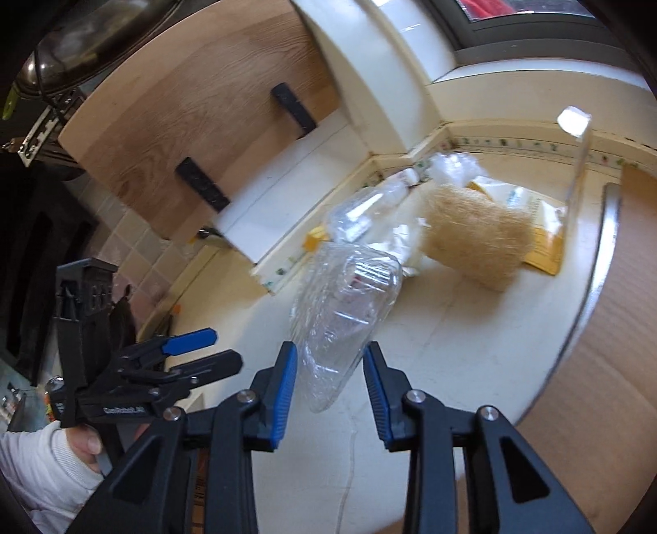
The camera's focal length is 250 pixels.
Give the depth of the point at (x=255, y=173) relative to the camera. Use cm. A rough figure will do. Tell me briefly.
I'd estimate 29 centimetres.
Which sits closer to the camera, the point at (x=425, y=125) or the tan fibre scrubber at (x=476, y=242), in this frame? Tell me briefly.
The tan fibre scrubber at (x=476, y=242) is nearer.
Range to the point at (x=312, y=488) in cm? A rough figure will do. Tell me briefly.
14 centimetres.
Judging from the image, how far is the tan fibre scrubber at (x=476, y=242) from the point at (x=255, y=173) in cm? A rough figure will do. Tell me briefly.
Approximately 27 centimetres.
